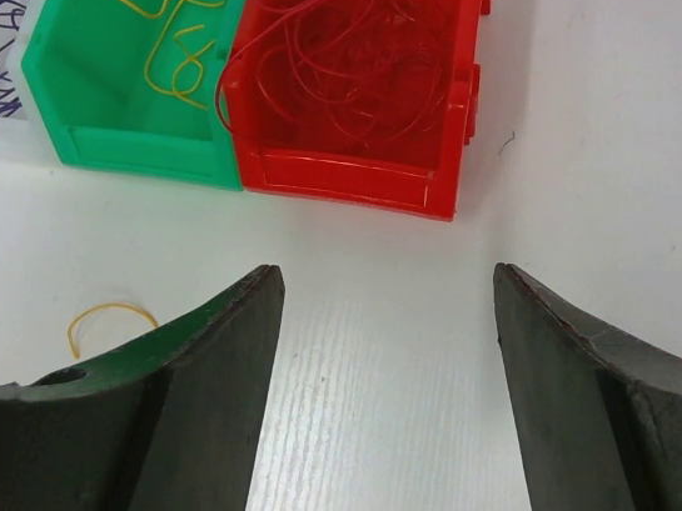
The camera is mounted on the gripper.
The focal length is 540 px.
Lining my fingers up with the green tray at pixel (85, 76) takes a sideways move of 18.1 centimetres left.
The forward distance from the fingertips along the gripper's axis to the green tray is 18.5 centimetres.
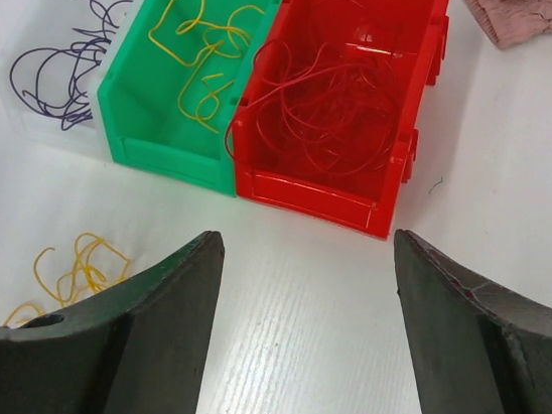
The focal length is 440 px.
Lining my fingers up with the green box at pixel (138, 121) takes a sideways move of 14.6 centimetres left.
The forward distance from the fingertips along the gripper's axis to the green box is 19.9 centimetres.
